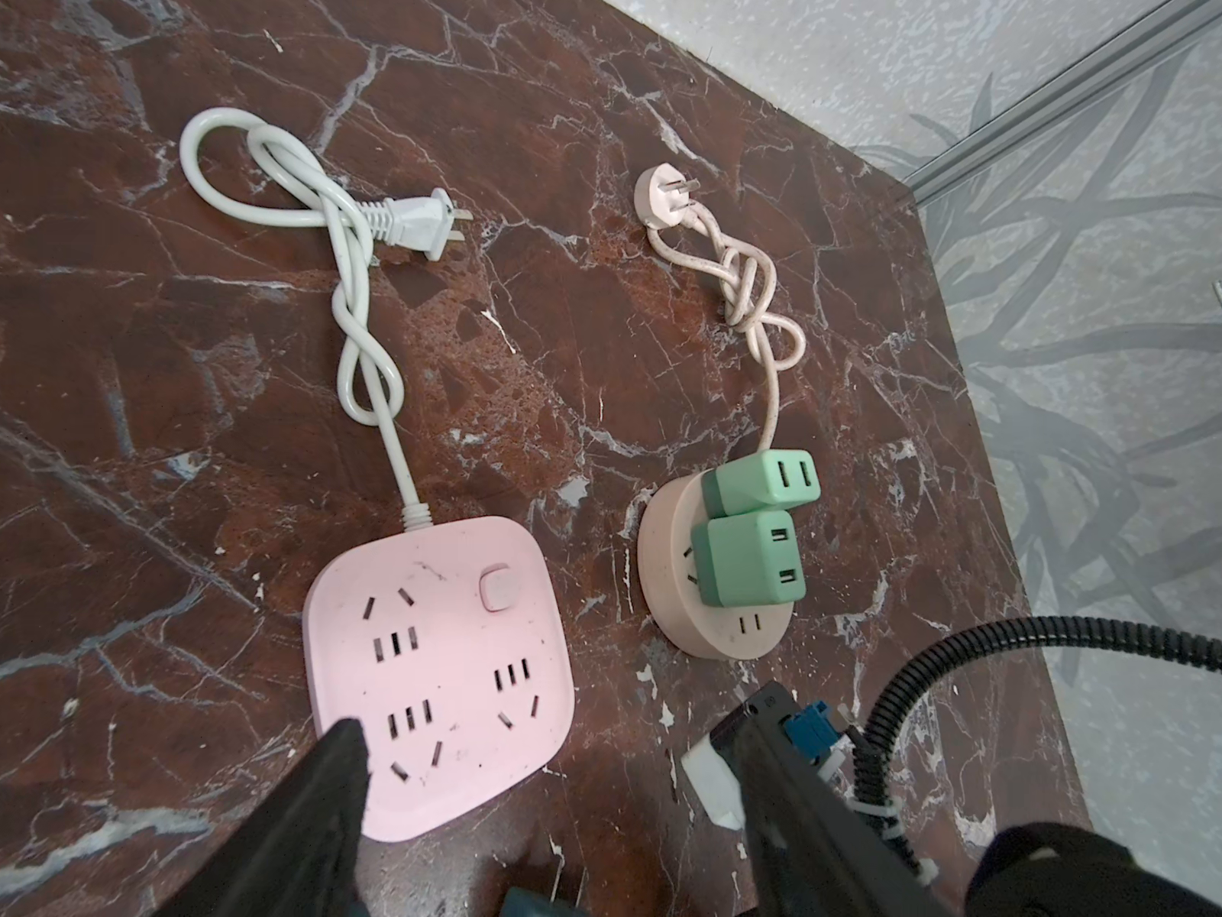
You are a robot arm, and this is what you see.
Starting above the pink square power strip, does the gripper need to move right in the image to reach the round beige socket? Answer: yes
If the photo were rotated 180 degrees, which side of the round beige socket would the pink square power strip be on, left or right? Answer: right
